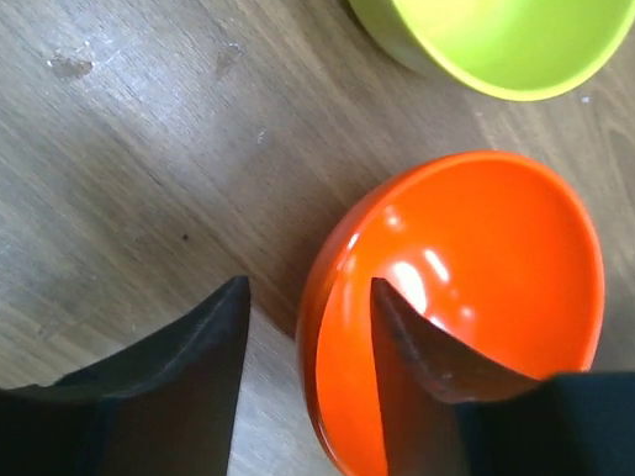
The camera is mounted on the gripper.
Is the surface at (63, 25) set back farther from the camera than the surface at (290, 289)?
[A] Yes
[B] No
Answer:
B
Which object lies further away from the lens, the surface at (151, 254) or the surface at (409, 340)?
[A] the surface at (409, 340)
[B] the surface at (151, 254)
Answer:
B
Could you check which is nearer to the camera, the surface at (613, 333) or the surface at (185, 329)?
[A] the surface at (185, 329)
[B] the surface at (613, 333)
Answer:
A
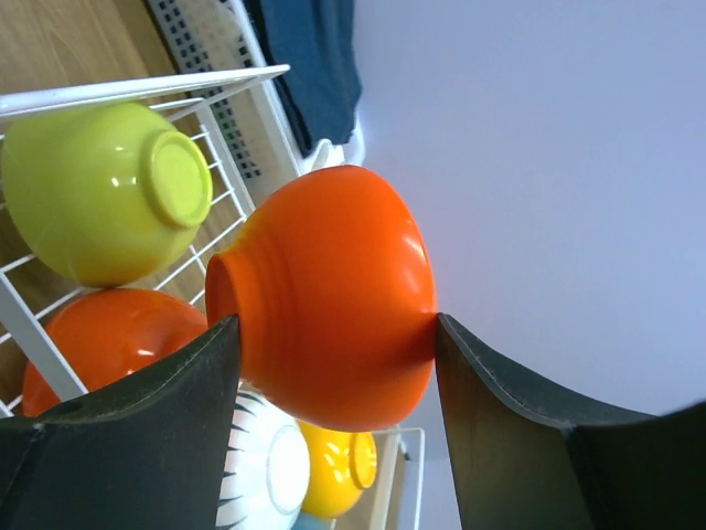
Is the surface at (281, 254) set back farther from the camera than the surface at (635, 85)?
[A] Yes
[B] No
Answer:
B
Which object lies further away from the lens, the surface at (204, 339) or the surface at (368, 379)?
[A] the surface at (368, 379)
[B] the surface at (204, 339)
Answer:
A
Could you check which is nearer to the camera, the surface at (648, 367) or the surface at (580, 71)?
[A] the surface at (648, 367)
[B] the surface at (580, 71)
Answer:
B
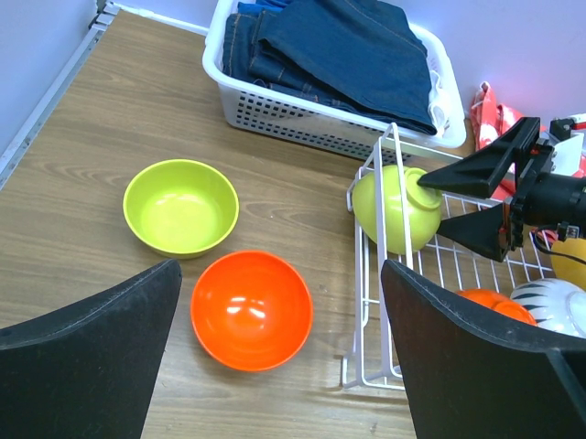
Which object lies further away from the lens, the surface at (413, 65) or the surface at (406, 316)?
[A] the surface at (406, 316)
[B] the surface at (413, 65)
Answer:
B
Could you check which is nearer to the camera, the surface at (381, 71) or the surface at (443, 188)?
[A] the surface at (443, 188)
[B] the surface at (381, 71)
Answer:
A
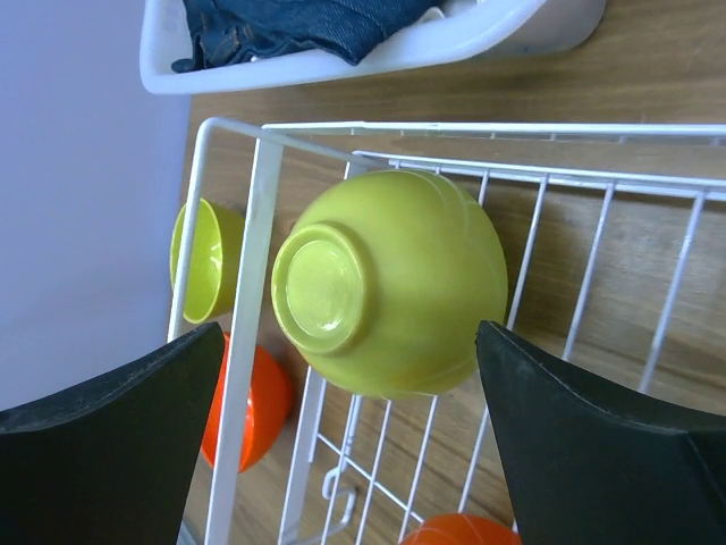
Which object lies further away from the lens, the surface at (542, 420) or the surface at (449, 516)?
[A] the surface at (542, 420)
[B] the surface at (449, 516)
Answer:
B
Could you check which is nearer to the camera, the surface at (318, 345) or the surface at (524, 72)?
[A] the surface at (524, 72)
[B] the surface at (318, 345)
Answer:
B
